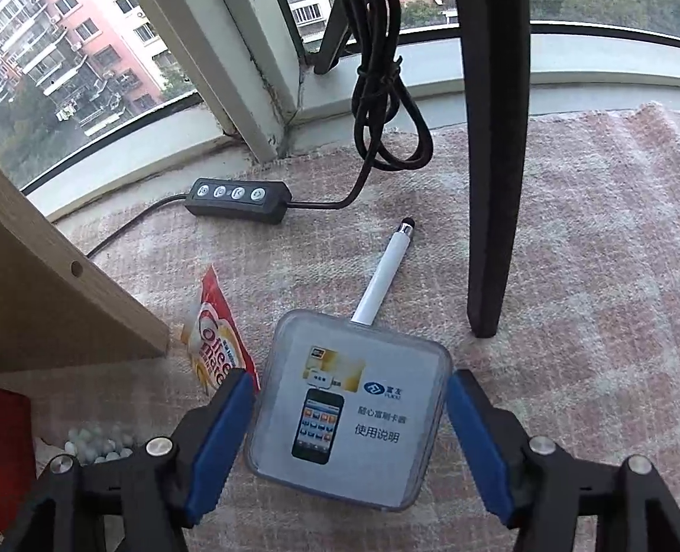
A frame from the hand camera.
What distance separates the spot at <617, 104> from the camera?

17.6cm

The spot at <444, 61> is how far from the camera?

19.2cm

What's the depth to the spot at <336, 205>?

18.3cm

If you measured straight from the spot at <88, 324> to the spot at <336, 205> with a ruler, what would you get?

14.2cm

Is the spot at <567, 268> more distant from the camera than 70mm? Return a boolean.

true

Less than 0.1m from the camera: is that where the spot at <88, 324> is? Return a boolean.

false

